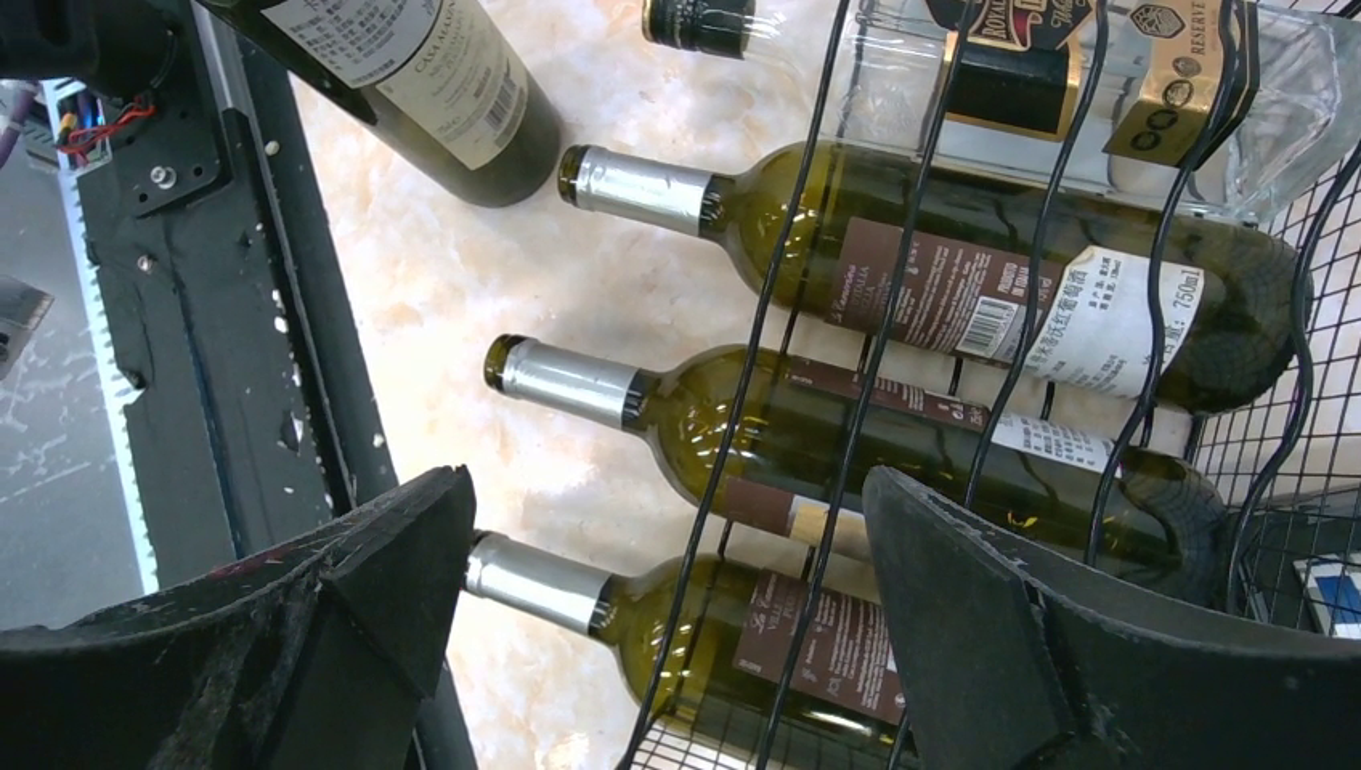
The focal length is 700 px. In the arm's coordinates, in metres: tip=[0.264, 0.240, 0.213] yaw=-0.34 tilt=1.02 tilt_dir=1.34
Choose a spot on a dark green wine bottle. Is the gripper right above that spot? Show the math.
Dark green wine bottle: pixel (663, 405)
Spot straight below the gripper: (712, 486)
Offset right in the image ≈ -0.026 m
Offset up in the image ≈ 0.033 m
Image right, in the arm's axes = (cos(yaw), sin(yaw)) = (cos(-0.34), sin(-0.34)) = (0.943, -0.333)
Image up, in the arm's axes = (-sin(yaw), cos(yaw)) = (0.333, 0.943)
Move = offset right × image right + offset up × image up = -0.026 × (0.943, -0.333) + 0.033 × (0.333, 0.943) = (-0.014, 0.040) m
New position = tip + move = (0.264, 0.240) + (-0.014, 0.040) = (0.250, 0.280) m
Length of the move = √((-0.014)² + 0.040²) = 0.042 m
Lined up (within 0.02 m)? 0.042 ≥ 0.02, so no
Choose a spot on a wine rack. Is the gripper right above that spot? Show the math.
Wine rack: pixel (1249, 440)
Spot straight below the gripper: (712, 486)
Offset right in the image ≈ 0.227 m
Offset up in the image ≈ 0.021 m
Image right, in the arm's axes = (cos(yaw), sin(yaw)) = (cos(-0.34), sin(-0.34)) = (0.943, -0.333)
Image up, in the arm's axes = (-sin(yaw), cos(yaw)) = (0.333, 0.943)
Move = offset right × image right + offset up × image up = 0.227 × (0.943, -0.333) + 0.021 × (0.333, 0.943) = (0.221, -0.056) m
New position = tip + move = (0.264, 0.240) + (0.221, -0.056) = (0.485, 0.184) m
Length of the move = √(0.221² + (-0.056)²) = 0.228 m
Lined up (within 0.02 m)? 0.228 ≥ 0.02, so no
